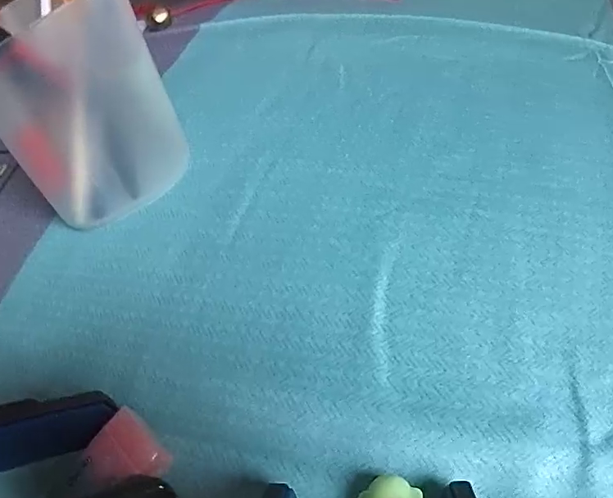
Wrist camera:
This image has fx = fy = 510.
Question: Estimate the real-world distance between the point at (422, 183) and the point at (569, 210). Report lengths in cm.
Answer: About 5.4 cm.

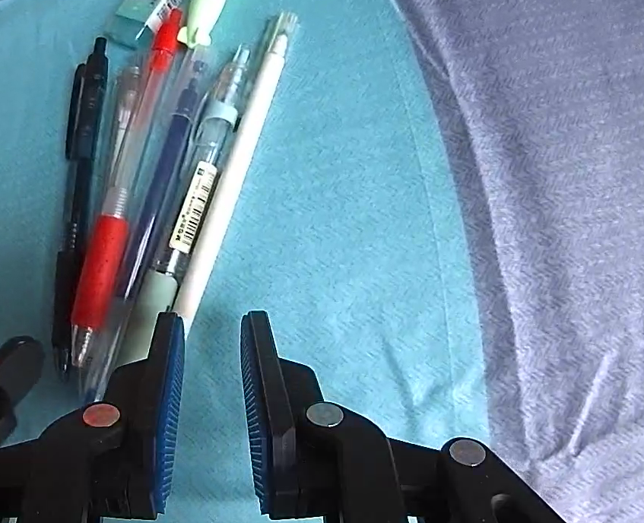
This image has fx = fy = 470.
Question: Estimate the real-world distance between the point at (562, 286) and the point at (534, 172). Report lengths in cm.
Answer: About 3.6 cm.

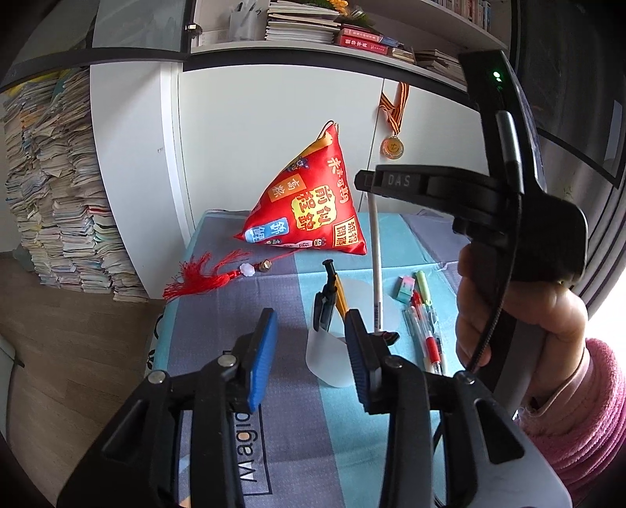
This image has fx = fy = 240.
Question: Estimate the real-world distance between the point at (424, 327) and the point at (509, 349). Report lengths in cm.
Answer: About 20.7 cm.

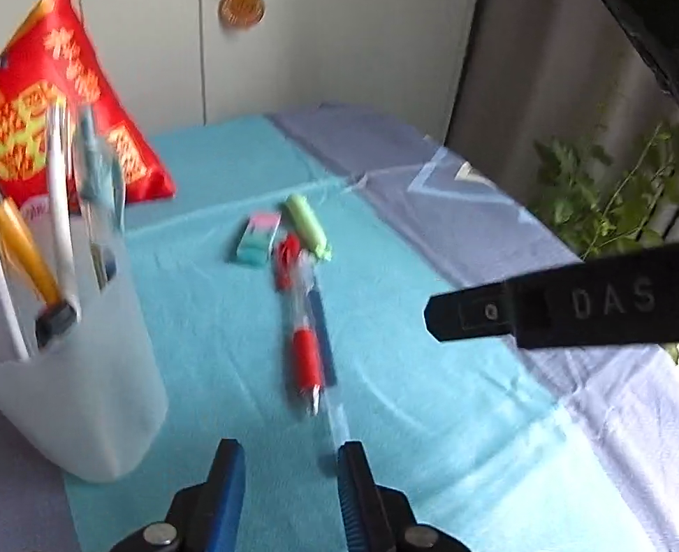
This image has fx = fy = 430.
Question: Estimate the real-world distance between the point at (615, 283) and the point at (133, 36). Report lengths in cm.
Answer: About 62.3 cm.

